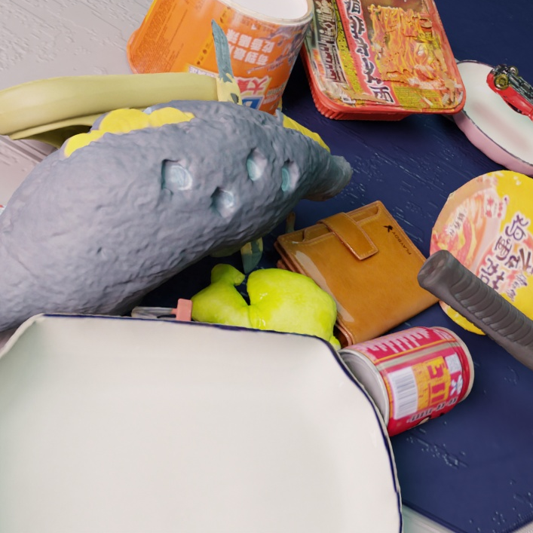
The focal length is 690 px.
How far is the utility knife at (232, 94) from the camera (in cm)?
52.4
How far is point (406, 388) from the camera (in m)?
0.45
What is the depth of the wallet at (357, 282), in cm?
56.9
